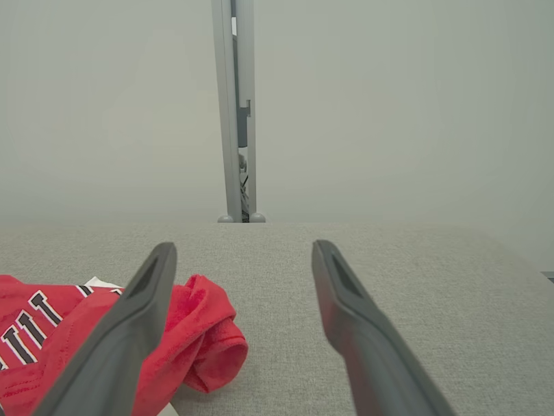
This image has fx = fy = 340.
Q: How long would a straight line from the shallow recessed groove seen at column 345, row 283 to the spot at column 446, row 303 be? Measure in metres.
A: 0.300 m
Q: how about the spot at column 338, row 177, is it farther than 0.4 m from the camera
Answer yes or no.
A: Yes
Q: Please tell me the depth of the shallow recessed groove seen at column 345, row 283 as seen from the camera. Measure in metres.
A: 0.090 m
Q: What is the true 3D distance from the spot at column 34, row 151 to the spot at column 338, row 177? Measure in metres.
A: 0.678 m
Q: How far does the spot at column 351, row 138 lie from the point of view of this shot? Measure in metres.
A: 0.736 m
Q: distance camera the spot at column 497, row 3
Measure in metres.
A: 0.641 m
